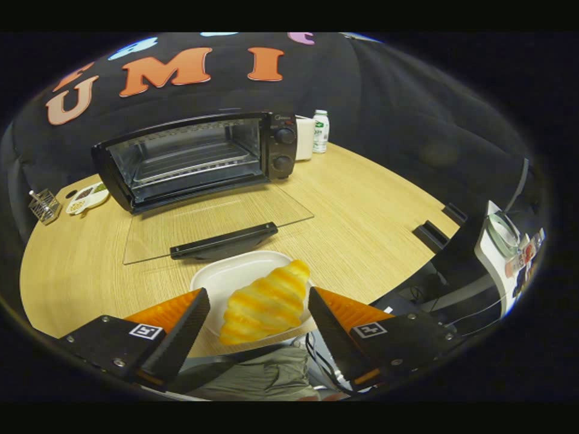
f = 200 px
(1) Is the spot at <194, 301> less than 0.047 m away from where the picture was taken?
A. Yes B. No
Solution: B
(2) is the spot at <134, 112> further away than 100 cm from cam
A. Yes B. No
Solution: B
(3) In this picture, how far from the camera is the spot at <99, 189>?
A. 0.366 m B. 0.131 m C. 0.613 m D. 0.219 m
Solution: A
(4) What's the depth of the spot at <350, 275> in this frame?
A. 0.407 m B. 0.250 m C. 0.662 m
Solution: B
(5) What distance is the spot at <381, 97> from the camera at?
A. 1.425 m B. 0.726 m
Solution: B
